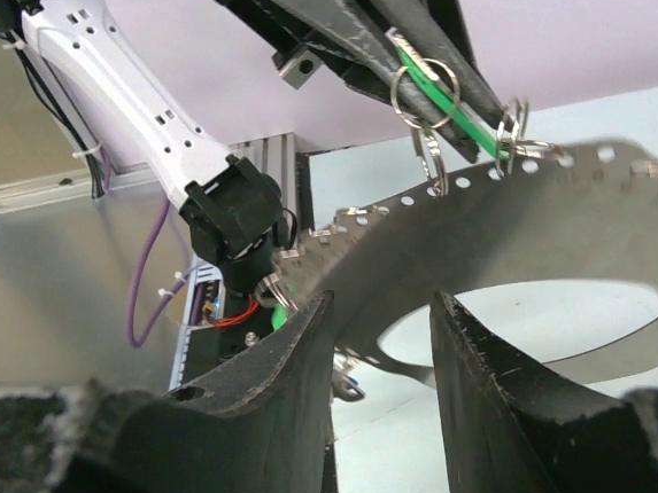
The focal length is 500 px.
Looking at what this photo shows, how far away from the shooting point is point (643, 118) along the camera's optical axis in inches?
25.19

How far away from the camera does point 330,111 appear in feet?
2.533

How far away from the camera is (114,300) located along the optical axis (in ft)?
1.983

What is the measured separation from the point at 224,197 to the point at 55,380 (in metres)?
0.268

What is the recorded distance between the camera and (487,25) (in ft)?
2.252

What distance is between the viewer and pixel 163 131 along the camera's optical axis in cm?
44.6

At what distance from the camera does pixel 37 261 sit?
0.692m

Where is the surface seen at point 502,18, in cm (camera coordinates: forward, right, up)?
(68.0, 24.8, 32.7)

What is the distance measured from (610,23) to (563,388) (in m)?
0.808

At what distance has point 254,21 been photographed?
18.4cm

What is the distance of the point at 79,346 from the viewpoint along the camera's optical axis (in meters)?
0.563

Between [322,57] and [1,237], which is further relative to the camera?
[1,237]

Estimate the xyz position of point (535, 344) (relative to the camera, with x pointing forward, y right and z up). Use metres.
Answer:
(0.437, 0.190, -0.091)

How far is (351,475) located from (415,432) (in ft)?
0.201

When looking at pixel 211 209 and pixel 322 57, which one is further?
pixel 211 209

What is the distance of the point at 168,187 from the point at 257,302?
0.151 meters

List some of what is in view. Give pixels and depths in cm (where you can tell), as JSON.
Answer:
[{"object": "green-headed key", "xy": [447, 95], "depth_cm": 12.9}, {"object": "hoop", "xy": [582, 220]}]

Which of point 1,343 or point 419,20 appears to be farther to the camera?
point 1,343
